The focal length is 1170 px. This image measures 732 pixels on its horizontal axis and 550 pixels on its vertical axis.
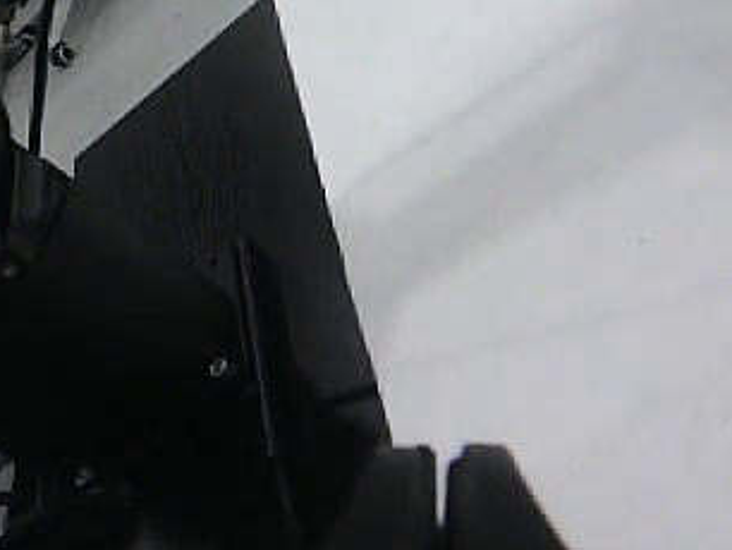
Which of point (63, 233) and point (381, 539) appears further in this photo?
point (63, 233)

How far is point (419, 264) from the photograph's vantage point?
40.7 centimetres

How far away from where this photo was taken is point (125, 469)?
17.36 inches

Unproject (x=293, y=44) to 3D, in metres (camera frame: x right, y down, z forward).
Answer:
(-0.035, -0.112, 0.563)

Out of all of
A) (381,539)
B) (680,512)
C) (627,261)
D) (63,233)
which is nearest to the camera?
(381,539)

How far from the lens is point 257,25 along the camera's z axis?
60.3cm

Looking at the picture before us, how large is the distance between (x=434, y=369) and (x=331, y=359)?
52 millimetres

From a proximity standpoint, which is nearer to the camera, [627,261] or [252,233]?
[627,261]

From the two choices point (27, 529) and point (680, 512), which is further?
point (27, 529)

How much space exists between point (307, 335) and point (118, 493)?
8.9 cm

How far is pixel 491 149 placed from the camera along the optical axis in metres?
0.413

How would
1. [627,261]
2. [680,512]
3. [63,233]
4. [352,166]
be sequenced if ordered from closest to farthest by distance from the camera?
[680,512] → [627,261] → [63,233] → [352,166]

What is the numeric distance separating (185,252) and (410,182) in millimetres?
133

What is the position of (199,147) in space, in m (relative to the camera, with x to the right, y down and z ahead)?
(-0.081, -0.062, 0.573)

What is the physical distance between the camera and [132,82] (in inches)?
97.94

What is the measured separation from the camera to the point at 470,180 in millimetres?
413

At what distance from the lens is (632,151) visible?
0.363m

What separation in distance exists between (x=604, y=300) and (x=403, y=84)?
171 millimetres

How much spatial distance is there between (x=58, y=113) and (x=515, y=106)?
2406 millimetres

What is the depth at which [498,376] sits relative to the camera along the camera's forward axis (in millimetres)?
353

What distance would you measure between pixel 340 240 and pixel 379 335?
0.060 m

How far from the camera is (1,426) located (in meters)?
0.425

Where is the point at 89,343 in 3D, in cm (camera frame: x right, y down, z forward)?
(-9.3, 2.3, 40.7)
